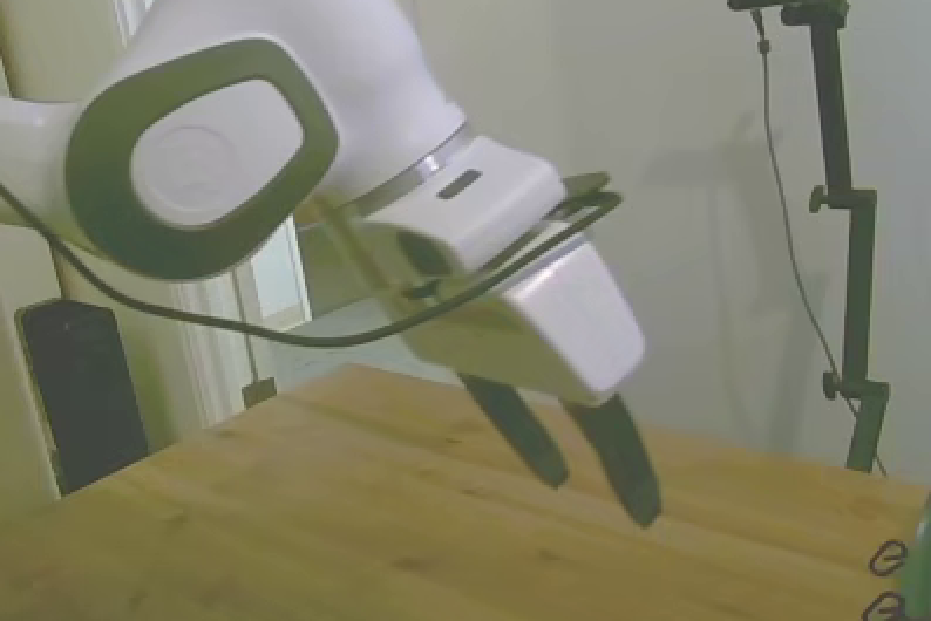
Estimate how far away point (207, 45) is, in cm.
38.1
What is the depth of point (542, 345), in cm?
41.4
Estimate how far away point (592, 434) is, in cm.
45.5
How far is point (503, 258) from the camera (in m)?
0.400
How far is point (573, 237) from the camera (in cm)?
40.6
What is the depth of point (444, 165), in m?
0.429
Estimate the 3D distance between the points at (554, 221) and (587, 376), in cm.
6.9
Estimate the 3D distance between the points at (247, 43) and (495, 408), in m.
0.259
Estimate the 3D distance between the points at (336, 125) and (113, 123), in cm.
9.0
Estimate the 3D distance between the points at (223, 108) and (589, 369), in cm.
18.7
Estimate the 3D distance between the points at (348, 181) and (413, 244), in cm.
4.3
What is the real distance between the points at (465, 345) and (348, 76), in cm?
15.9
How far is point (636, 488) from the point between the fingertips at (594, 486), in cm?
5.2
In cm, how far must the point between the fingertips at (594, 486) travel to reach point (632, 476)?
5.6
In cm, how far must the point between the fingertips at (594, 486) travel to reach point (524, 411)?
6.0
